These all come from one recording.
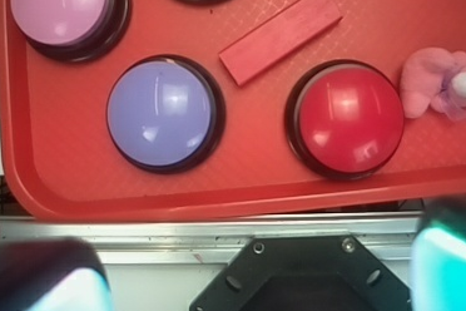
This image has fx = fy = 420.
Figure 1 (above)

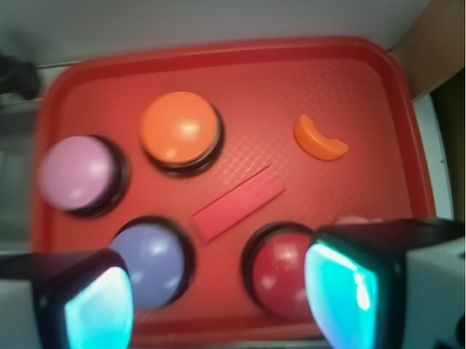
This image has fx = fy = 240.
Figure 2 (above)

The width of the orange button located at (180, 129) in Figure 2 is 7.5 cm.
